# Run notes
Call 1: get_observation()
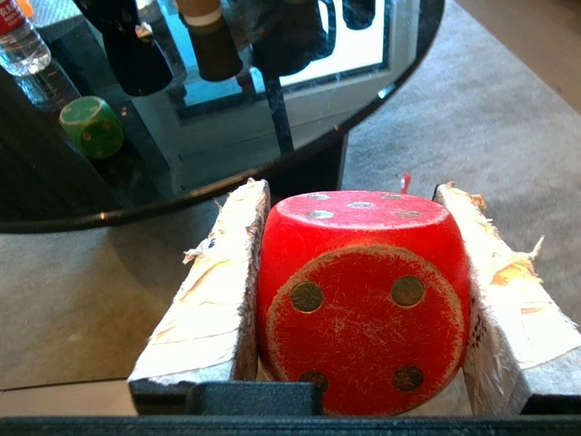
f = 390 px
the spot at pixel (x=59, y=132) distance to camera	508 mm.
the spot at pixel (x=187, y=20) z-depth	615 mm.
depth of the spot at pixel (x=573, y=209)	815 mm.
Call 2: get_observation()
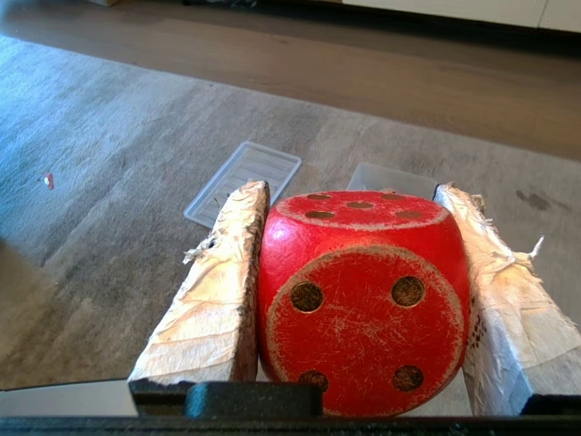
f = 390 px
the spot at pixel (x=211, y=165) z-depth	1065 mm.
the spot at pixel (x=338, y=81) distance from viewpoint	1212 mm.
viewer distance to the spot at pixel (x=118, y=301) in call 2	865 mm.
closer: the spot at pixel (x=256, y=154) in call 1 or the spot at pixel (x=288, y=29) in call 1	The spot at pixel (x=256, y=154) in call 1.
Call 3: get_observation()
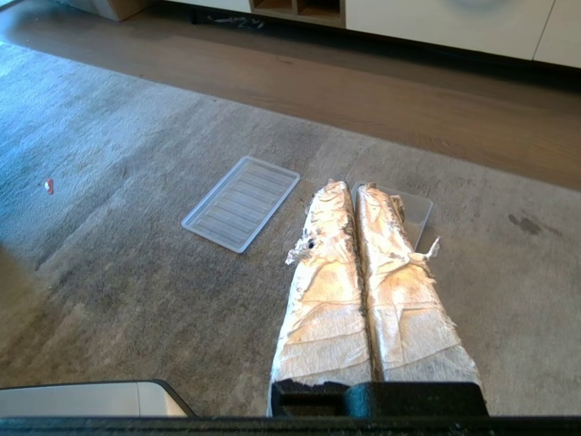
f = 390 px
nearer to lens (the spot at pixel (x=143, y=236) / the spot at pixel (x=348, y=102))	The spot at pixel (x=143, y=236).
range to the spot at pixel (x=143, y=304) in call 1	851 mm.
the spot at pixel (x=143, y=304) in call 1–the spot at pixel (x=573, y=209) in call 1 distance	961 mm.
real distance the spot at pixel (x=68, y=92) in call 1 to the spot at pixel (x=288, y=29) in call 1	324 mm.
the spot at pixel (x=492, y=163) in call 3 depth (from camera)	1001 mm.
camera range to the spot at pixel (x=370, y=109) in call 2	1109 mm.
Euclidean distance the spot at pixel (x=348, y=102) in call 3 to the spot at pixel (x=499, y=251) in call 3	663 mm.
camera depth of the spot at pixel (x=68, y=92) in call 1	563 mm.
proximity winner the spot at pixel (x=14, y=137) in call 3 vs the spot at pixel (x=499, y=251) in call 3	The spot at pixel (x=499, y=251) in call 3.
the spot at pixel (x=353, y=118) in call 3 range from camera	1185 mm.
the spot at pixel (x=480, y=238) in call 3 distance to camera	856 mm.
